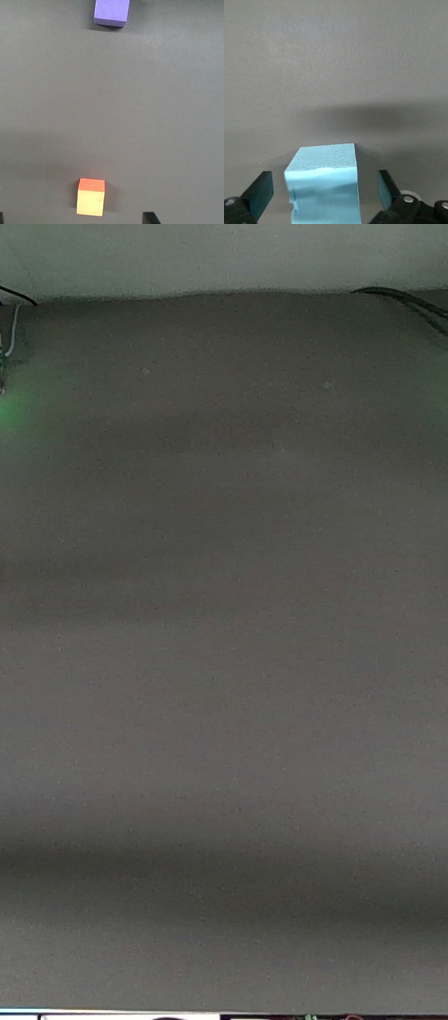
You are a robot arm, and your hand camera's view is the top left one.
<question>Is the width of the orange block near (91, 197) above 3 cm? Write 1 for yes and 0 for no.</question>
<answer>1</answer>
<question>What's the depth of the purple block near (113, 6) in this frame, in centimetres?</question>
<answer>Approximately 42.8 cm.</answer>
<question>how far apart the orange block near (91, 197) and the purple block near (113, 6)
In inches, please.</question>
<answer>The distance is about 15.3 in.</answer>
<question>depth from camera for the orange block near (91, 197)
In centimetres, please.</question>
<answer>Looks like 52.9 cm.</answer>
